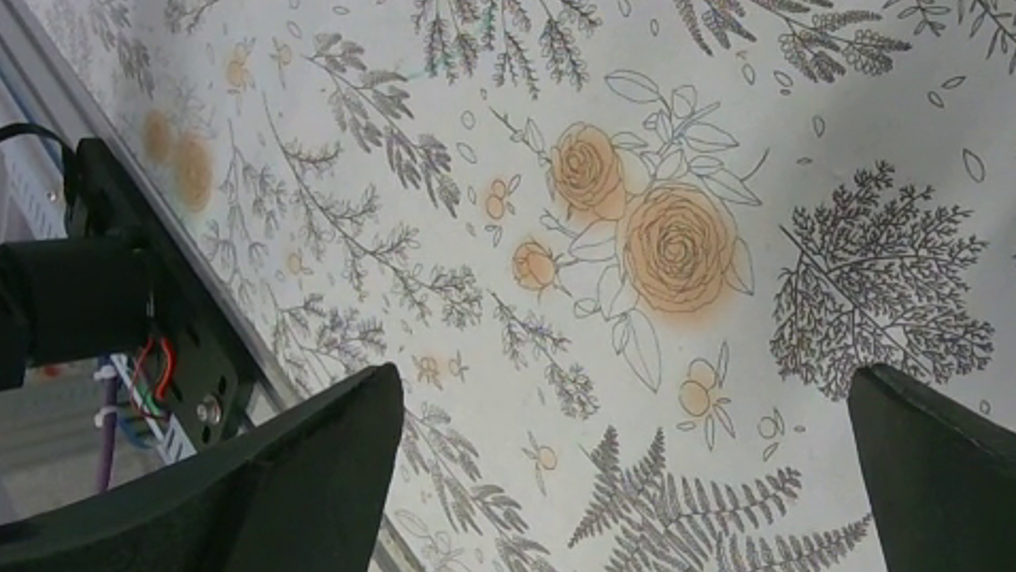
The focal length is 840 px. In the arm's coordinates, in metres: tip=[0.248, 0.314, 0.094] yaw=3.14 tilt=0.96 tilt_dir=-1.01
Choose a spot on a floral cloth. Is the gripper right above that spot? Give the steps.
Floral cloth: at (634, 96)
Spot straight below the gripper: (831, 318)
Offset right in the picture ≈ -0.063 m
Offset up in the picture ≈ 0.061 m
Picture right, in the arm's axes = (cos(yaw), sin(yaw)) = (cos(3.14), sin(3.14)) = (-1.000, 0.002)
Picture up, in the arm's axes = (-sin(yaw), cos(yaw)) = (-0.002, -1.000)
Move = offset right · picture right + offset up · picture up = -0.063 · (-1.000, 0.002) + 0.061 · (-0.002, -1.000) = (0.063, -0.061) m
New position = tip + move = (0.248, 0.314) + (0.063, -0.061) = (0.311, 0.253) m
Length of the move = √(0.063² + (-0.061)²) = 0.088 m
Lined up (within 0.02 m)? 0.088 ≥ 0.02, so no
